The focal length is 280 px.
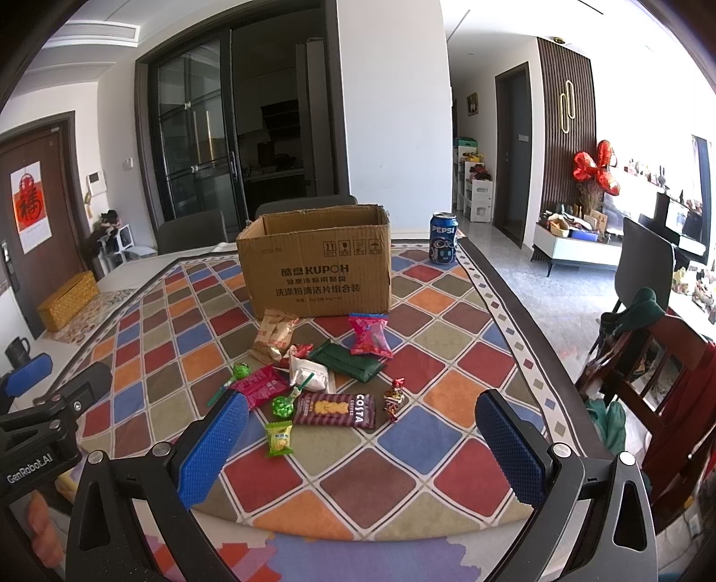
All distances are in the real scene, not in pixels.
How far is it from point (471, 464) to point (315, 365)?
0.680 ft

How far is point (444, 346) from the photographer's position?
377mm

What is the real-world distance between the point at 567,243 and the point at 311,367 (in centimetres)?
242.6

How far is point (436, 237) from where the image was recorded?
0.57 m

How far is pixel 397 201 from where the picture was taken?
1.51 m

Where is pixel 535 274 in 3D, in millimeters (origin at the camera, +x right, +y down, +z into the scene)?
(1554, -306, 2113)

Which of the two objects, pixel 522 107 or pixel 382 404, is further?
pixel 522 107

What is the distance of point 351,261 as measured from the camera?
0.40 meters

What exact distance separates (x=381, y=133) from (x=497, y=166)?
2443 millimetres

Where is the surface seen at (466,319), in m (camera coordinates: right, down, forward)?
(0.170, 0.018, 0.427)

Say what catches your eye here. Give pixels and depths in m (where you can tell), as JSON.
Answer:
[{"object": "brown Costa pack", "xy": [334, 410], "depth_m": 0.288}, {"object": "white packet", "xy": [317, 380]}, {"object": "small green candy", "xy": [279, 439], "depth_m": 0.249}, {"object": "open cardboard box", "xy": [316, 264], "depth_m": 0.397}, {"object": "beige biscuit pack", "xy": [274, 334], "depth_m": 0.362}, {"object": "Pepsi can", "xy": [443, 237], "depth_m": 0.565}]

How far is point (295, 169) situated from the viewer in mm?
3155

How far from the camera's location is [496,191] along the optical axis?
3068 mm

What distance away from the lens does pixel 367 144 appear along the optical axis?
1328 millimetres

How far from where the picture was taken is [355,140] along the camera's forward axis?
1319 millimetres

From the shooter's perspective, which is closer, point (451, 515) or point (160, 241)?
point (451, 515)

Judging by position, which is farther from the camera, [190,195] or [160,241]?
[190,195]

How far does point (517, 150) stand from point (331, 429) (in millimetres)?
3558
